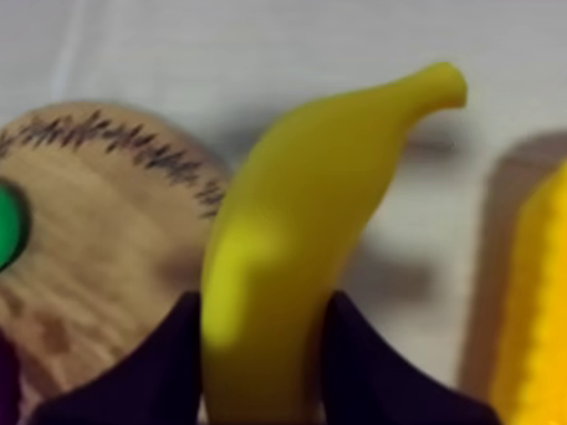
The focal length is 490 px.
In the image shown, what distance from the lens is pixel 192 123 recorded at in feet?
1.025

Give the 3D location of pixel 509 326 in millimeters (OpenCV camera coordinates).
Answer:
(130, 66, 253)

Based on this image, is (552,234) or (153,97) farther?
(153,97)

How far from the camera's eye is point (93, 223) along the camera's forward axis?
311 millimetres

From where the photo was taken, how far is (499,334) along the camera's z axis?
0.285 meters

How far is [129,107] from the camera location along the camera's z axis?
12.47 inches

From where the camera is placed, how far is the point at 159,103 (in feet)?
1.035

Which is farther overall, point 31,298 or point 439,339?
point 31,298

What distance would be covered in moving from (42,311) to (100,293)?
0.052 meters

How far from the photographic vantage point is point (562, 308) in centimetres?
28.3

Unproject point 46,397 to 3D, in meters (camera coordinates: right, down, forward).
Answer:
(-0.174, 0.136, 0.307)

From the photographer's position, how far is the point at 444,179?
0.297m

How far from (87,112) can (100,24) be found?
0.246 ft

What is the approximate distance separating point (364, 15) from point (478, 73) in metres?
0.087

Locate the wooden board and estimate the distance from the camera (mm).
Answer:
(87,233), 311 mm

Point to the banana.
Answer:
(286, 244)

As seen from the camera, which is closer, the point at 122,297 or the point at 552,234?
the point at 552,234

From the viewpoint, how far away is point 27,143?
31.4 centimetres

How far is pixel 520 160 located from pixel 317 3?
17.4cm
